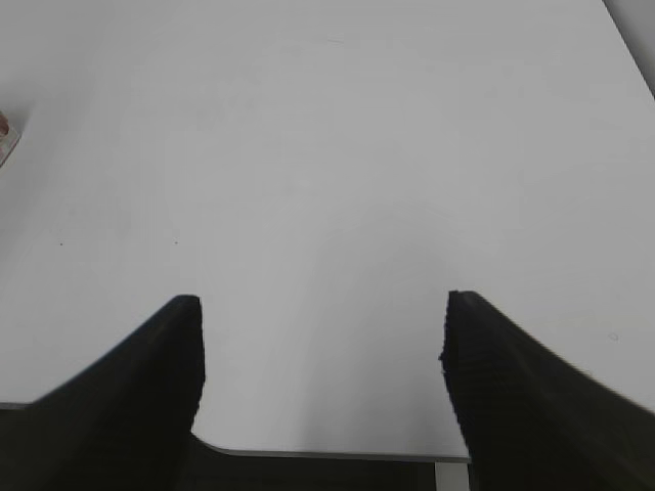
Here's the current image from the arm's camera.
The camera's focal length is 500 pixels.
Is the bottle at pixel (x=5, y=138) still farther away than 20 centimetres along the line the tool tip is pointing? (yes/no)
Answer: Yes
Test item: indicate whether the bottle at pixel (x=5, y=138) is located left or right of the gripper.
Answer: Left
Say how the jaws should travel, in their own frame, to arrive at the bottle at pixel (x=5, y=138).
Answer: 27.7 centimetres to the left, 4.1 centimetres down, 35.0 centimetres forward
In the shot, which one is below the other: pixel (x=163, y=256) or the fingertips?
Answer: The fingertips
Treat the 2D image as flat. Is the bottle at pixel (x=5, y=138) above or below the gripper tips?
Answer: Above
